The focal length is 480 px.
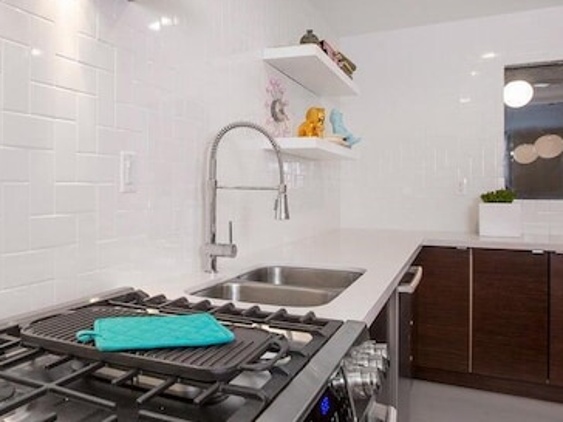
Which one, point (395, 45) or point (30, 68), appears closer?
point (30, 68)

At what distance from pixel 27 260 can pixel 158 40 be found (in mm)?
824

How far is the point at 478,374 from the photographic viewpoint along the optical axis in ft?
9.95

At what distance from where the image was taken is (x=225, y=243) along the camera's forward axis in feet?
5.93

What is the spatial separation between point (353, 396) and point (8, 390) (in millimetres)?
578

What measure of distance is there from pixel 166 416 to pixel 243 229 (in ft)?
5.18

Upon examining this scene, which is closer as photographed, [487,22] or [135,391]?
[135,391]

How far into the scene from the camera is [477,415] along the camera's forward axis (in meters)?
2.70

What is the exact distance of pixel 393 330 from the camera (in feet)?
5.83

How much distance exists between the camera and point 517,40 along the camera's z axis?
11.6 feet

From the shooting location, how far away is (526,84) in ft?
11.8

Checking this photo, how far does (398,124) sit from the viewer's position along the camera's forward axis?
3811 millimetres

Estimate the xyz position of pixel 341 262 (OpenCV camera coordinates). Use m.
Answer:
(0.24, 0.22, 2.06)

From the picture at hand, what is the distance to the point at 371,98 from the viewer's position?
3.89m

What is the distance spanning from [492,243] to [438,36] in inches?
64.6

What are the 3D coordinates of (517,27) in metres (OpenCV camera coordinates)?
(1.59, -1.25, 3.53)

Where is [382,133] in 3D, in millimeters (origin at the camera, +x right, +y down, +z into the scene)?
(762, -593, 3851)

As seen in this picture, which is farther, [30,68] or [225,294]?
[225,294]

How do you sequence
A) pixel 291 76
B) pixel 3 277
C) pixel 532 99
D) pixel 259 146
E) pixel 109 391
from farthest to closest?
1. pixel 532 99
2. pixel 291 76
3. pixel 259 146
4. pixel 3 277
5. pixel 109 391

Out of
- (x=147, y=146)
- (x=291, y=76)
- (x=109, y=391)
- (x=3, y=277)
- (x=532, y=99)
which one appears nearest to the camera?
(x=109, y=391)

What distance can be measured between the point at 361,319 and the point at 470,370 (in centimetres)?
221

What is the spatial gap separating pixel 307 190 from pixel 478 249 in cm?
107

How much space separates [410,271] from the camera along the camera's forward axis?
7.68 feet
